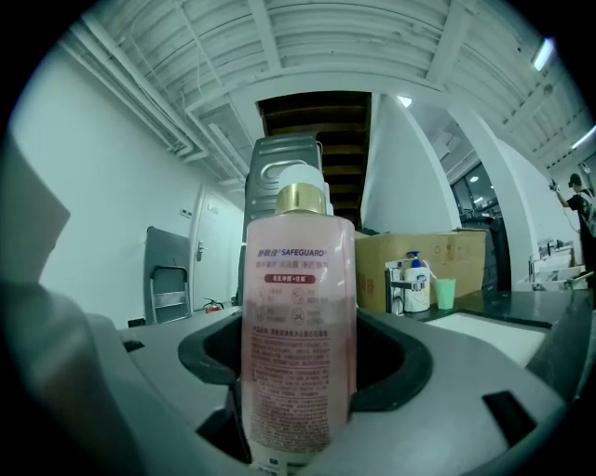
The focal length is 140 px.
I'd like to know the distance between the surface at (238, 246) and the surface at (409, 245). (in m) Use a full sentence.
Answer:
The direct distance between the surface at (238, 246) and the surface at (409, 245) works out to 3.40 m.
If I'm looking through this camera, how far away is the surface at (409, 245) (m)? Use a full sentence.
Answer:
The surface at (409, 245) has a depth from the camera of 0.42 m.
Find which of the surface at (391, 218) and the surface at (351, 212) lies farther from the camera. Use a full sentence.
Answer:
Comparing the surface at (391, 218) with the surface at (351, 212), the object at greater depth is the surface at (351, 212).
